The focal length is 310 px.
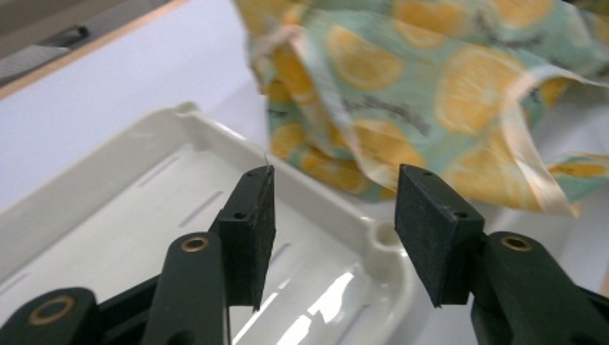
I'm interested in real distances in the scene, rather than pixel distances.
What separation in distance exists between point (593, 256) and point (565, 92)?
13.6 centimetres

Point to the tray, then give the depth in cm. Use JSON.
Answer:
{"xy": [92, 216], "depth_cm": 21.4}

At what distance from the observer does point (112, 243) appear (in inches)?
7.83

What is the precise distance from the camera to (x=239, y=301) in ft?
0.252

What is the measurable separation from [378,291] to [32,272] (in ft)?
0.692

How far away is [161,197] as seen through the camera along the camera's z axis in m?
0.217

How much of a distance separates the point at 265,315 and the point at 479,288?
0.118 metres

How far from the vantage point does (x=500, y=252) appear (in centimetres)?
6.4

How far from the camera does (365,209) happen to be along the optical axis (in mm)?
190

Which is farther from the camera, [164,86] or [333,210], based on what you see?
[164,86]

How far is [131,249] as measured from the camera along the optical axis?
0.194 m

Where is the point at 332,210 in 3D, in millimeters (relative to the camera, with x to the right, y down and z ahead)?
(15, 20, 166)

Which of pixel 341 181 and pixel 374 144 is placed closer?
pixel 374 144

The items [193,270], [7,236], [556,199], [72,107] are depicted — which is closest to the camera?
[193,270]

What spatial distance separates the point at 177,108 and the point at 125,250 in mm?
100

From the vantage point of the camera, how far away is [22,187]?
9.63 inches

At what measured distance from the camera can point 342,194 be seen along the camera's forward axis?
0.197 metres

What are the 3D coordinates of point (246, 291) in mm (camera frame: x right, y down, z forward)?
(-14, 29, 76)

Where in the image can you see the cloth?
[433,79]
